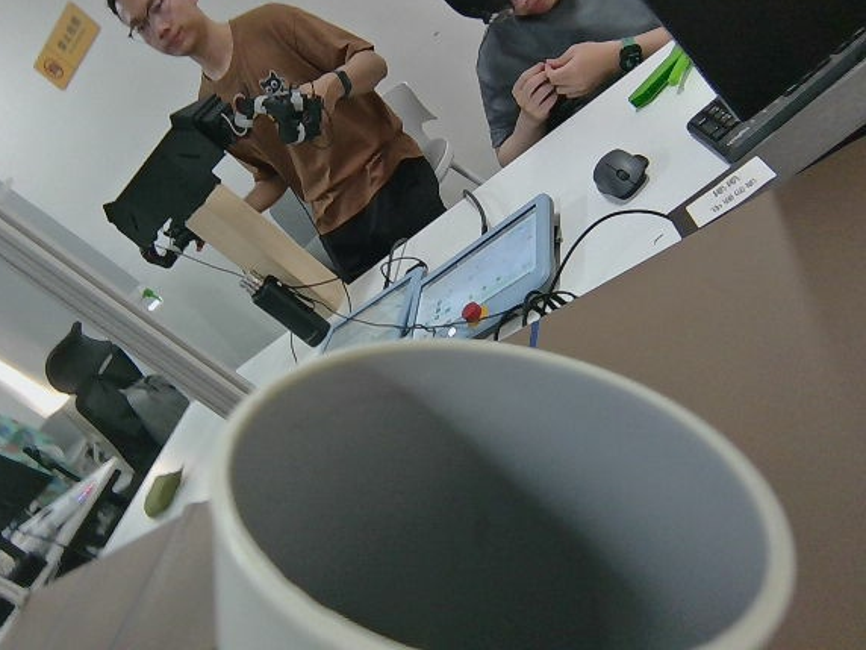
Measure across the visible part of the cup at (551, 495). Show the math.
Actual size ≈ 8.0 cm
Edges: (217, 495), (772, 495)
Apparent size = 772 − 217 = 555 px
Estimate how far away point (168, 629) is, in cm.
94.5
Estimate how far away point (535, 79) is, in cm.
130.8
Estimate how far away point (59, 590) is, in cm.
154.5
